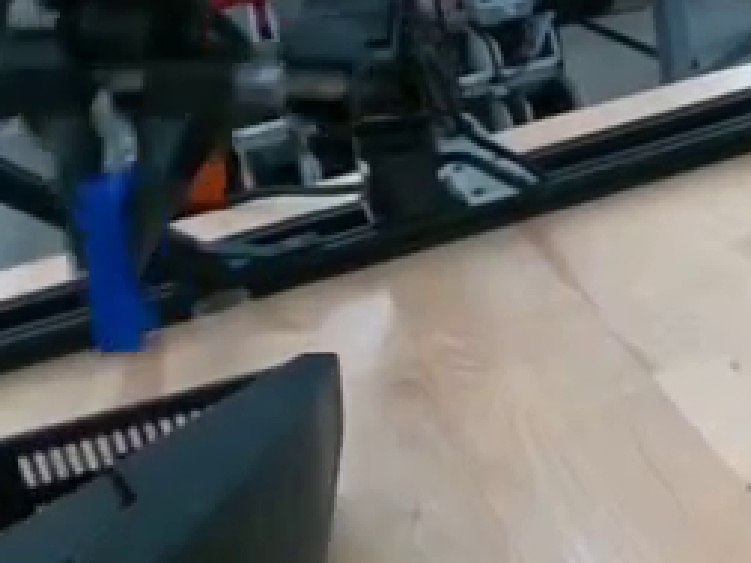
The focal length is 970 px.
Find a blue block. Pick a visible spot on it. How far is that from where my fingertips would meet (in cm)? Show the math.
Where the fingertips would meet: pixel (570, 391), depth ≈ 10.9 cm
Blue block: pixel (123, 320), depth ≈ 34.4 cm
Forward = object depth - fingertip depth = 34.4 - 10.9 = 23.5 cm
Right of the fingertips ≈ -13.7 cm
Down from the fingertips ≈ 1.5 cm
Straight-line distance = sqrt(forward^2 + right^2 + down^2) = sqrt(23.5^2 + (-13.7)^2 + 1.5^2) = 27.2 cm
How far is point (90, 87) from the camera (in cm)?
35.5
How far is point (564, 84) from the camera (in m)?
2.323
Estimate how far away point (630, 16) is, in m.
3.819
